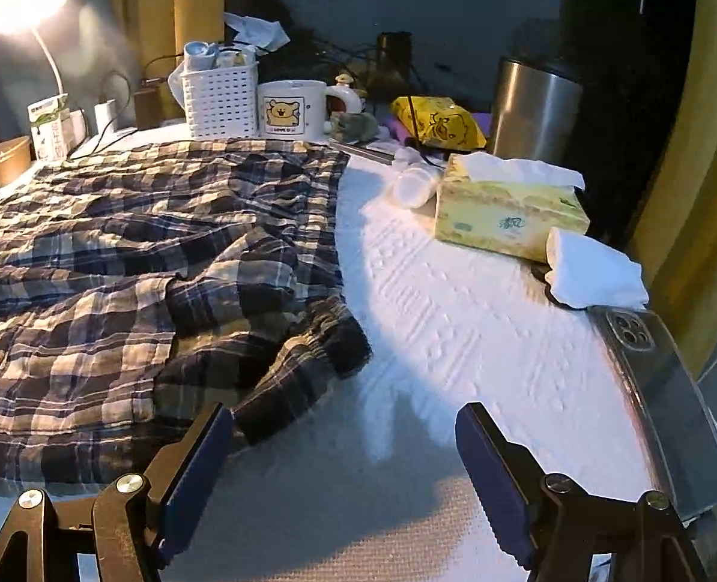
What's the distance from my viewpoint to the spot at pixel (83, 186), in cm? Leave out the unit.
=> 33
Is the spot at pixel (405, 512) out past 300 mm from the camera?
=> nope
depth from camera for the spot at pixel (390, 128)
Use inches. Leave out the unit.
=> 19
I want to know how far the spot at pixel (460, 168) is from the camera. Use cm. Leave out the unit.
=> 28
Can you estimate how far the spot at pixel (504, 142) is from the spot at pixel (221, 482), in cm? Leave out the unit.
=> 35
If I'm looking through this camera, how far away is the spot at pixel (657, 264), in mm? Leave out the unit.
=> 503
